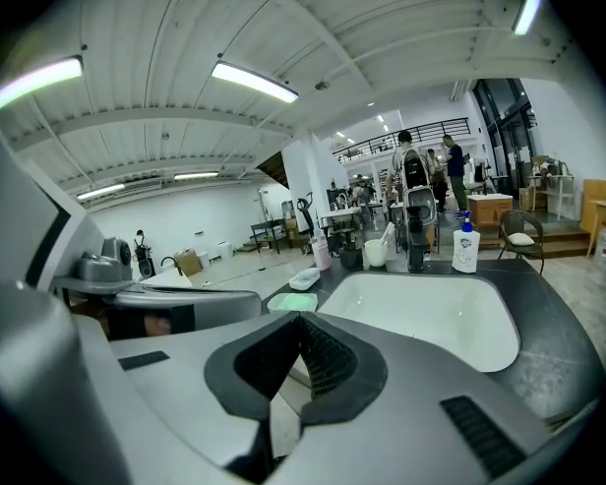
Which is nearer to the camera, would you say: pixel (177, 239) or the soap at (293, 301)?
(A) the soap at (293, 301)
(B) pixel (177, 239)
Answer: A
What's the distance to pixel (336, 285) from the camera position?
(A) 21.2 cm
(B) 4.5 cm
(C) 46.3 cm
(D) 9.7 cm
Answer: C
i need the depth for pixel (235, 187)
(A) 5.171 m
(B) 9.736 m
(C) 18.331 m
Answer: A
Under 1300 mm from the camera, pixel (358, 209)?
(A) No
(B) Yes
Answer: A
